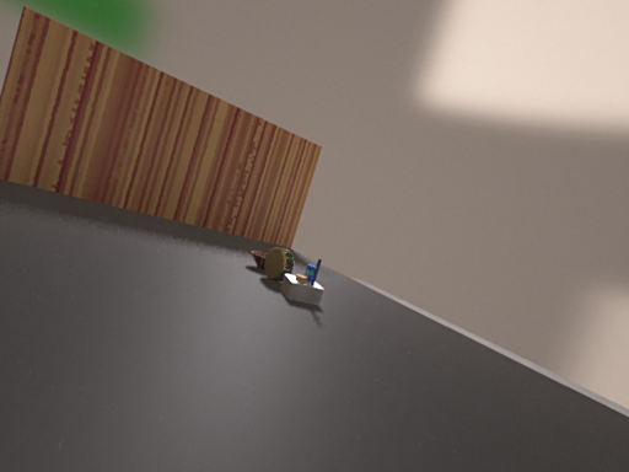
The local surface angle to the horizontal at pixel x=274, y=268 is 89°.
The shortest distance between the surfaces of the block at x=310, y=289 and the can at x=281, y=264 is 1.5 inches.
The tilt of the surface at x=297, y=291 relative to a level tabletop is 89°.
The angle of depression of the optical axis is 3°.
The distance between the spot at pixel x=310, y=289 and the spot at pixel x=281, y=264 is 5.0 inches.
